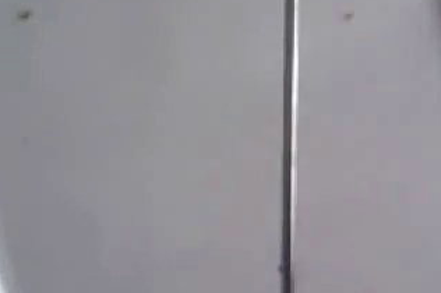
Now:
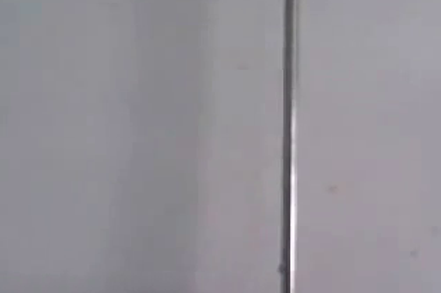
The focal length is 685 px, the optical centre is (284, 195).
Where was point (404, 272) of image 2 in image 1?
[343, 257]
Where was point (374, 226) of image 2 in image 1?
[319, 233]
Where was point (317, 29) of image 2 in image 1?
[256, 120]
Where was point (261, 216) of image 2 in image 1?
[249, 244]
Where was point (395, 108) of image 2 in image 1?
[314, 156]
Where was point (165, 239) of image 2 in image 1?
[195, 273]
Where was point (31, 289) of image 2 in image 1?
out of view
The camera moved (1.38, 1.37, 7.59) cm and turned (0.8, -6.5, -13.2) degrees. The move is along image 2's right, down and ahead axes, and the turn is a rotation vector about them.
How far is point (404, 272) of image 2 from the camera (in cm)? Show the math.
Match in image 1: (343, 257)
Lens distortion: small
Without the rotation = (343, 257) rotated by (-0.8, 6.5, 13.2) degrees = (405, 289)
Parallax in y = 289 - 272 = 17 px
Pixels from centre = 289 - 195 = 94 px
Depth = (focal length * move down - pixels from centre * move ahead) / parallax = (685 * 1.37 - 94 * 7.59) / 17 = (938.45 - 713.46) / 17 = 224.99 / 17 = 13.2 cm
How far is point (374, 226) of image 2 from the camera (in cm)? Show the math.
Match in image 1: (319, 233)
Lens distortion: small
Without the rotation = (319, 233) rotated by (-0.8, 6.5, 13.2) degrees = (386, 259)
Parallax in y = 259 - 226 = 33 px
Pixels from centre = 259 - 195 = 64 px
Depth = (focal length * move down - pixels from centre * move ahead) / parallax = (685 * 1.37 - 64 * 7.59) / 33 = (938.45 - 485.76) / 33 = 452.69 / 33 = 13.7 cm
